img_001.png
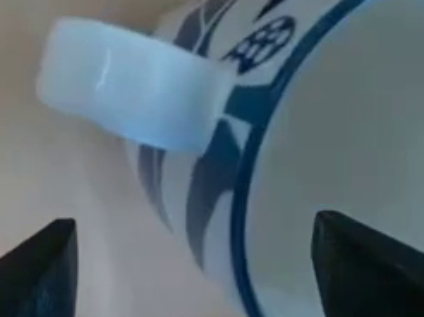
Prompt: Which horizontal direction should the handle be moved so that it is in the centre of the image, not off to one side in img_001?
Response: right

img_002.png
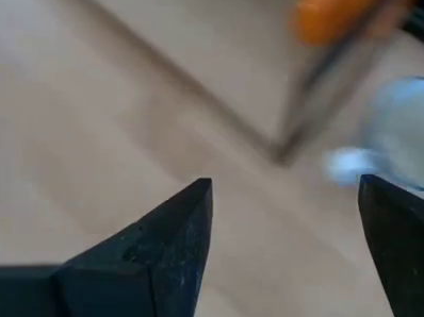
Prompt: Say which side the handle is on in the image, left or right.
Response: right

